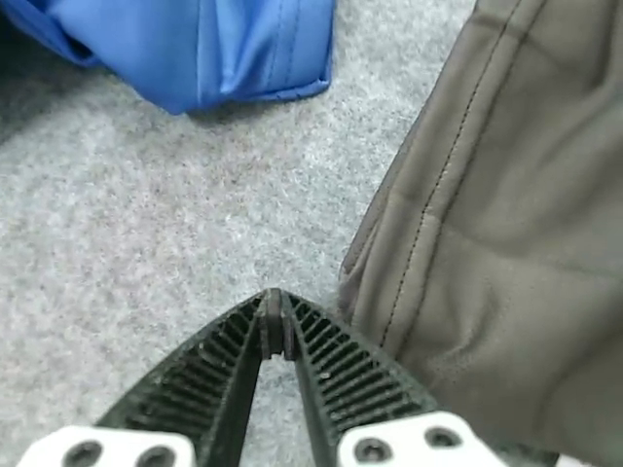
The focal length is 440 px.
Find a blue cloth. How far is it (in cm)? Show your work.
Location: (213, 50)
Endpoints: (62, 57), (331, 57)
Apparent span = 331 - 62 = 269 px
Real span ≈ 8.8 cm
Depth = focal length × real span / apparent span = 440 × 8.8 / 269 = 14.4 cm
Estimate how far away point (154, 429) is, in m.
0.078
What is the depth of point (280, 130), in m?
0.149
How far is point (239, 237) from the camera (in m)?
0.145
